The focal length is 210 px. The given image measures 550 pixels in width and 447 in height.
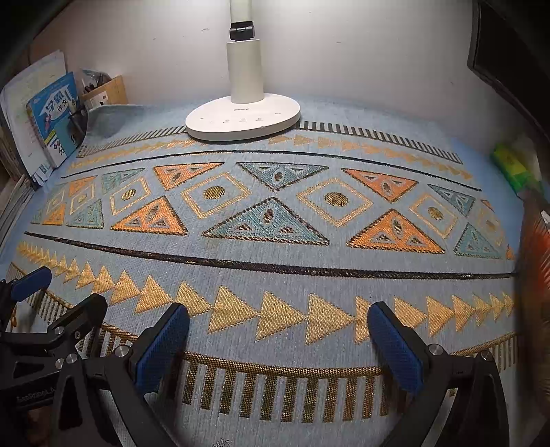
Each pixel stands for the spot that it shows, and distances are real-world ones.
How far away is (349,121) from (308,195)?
179 millimetres

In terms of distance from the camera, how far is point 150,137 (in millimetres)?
247

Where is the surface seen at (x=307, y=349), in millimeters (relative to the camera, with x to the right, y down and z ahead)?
(16, 56, 99)

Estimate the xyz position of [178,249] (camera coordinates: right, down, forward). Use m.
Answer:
(-0.068, 0.005, 0.135)

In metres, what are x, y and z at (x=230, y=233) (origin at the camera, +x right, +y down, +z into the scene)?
(-0.032, -0.006, 0.142)

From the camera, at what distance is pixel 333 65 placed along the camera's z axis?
0.242m

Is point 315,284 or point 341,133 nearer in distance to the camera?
point 315,284

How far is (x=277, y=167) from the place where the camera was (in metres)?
0.184

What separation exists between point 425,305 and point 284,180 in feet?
0.479

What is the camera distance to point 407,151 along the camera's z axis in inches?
8.40

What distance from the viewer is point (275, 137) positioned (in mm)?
218

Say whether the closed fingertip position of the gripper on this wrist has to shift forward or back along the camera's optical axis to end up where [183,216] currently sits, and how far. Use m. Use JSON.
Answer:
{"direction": "forward", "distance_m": 0.023}

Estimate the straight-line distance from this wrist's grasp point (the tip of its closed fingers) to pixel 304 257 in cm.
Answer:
3.1

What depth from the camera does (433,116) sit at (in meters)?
0.262

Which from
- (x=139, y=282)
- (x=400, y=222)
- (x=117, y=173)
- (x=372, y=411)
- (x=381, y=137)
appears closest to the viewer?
(x=372, y=411)

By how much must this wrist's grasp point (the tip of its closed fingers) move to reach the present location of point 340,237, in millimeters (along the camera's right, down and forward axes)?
(42, -40, 10)

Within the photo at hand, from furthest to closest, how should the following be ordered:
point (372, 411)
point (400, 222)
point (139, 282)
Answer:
point (400, 222), point (139, 282), point (372, 411)

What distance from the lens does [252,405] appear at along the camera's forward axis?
0.268 feet

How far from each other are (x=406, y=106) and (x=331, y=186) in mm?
289

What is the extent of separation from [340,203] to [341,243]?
0.038m

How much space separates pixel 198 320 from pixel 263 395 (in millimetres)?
54

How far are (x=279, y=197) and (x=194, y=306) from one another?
101mm

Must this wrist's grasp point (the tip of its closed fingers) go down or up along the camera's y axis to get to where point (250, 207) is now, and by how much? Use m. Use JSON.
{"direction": "up", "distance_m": 0.062}

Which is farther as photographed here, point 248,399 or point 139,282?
point 139,282

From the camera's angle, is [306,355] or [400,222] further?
[400,222]

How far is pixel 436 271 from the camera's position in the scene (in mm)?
121

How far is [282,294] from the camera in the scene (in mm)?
118
